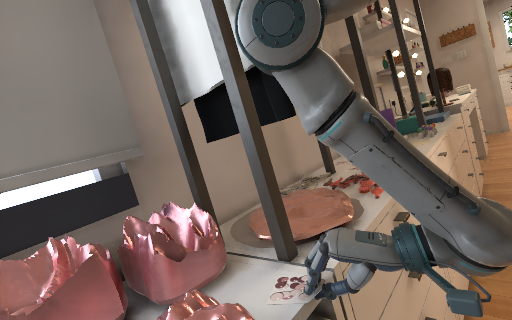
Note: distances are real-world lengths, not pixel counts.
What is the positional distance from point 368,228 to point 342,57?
1.572 meters

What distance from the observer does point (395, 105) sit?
2.526m

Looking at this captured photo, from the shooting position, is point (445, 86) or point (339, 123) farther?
point (445, 86)

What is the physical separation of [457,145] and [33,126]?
1997mm

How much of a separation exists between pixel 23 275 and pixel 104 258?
0.120 m

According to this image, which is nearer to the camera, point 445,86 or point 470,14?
point 445,86

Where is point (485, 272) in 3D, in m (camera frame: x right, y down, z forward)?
(0.261, 0.128, 0.298)

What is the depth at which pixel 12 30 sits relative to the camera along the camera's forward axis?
22.21 inches

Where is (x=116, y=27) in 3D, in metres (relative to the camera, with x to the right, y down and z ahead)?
(-0.407, -0.386, 0.763)

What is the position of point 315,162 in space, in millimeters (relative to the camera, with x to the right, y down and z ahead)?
(317, 13, 1395)

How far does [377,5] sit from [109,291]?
250.2 cm

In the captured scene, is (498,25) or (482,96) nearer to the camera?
(482,96)

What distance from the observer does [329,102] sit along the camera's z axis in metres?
0.276

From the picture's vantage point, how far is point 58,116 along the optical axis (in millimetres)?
599

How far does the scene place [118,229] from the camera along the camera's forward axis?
68.8 cm

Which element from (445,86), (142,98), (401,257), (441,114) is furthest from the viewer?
(445,86)

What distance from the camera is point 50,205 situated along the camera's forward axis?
1.951 feet

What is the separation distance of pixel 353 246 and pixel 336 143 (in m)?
0.148

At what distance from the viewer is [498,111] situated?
380.2cm

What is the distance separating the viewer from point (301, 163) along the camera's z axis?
1304 millimetres

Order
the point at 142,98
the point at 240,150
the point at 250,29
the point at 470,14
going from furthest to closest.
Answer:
the point at 470,14, the point at 240,150, the point at 142,98, the point at 250,29

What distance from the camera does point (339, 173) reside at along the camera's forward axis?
1160mm

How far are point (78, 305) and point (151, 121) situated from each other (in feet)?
1.671
